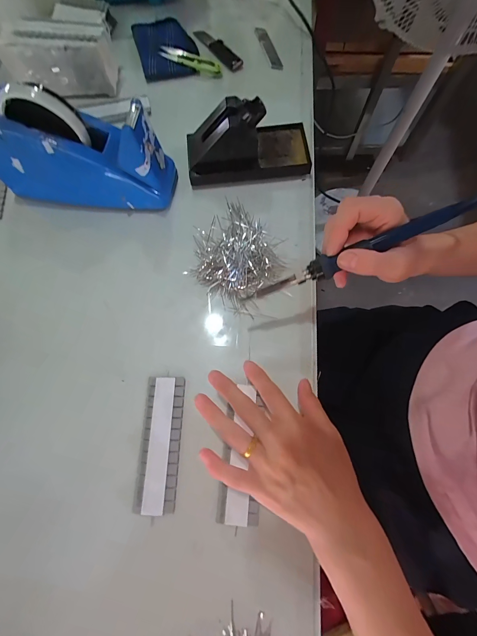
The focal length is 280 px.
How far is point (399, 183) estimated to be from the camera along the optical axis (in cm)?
139.8

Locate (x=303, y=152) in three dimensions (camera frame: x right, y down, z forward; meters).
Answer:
(0.086, -0.220, 0.375)

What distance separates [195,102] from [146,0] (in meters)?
0.205

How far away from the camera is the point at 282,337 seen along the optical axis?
31.8 centimetres

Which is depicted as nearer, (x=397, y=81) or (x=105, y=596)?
(x=105, y=596)

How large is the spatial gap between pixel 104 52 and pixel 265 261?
37.6 centimetres

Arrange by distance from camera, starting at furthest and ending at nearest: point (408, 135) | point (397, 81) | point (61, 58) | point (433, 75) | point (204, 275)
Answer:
point (408, 135), point (397, 81), point (433, 75), point (61, 58), point (204, 275)

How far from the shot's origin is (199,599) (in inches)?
9.98

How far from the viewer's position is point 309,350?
0.314 metres

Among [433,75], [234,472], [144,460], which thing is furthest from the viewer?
[433,75]

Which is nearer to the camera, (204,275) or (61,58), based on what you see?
(204,275)

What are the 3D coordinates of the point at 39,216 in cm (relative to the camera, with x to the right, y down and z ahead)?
(-25.7, -13.1, 36.6)

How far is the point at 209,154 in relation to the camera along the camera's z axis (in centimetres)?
35.4

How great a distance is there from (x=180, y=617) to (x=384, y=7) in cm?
95.4

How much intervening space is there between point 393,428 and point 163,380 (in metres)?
0.310

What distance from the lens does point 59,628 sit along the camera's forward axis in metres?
0.268

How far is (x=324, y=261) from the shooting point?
25.3cm

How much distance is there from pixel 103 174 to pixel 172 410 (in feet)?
0.912

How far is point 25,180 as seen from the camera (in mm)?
345

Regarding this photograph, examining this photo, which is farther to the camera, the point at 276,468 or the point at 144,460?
the point at 144,460

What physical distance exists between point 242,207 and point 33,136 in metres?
0.235

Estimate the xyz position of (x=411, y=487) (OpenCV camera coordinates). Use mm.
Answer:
(213, 209, 348)

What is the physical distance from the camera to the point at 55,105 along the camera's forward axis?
0.927 ft
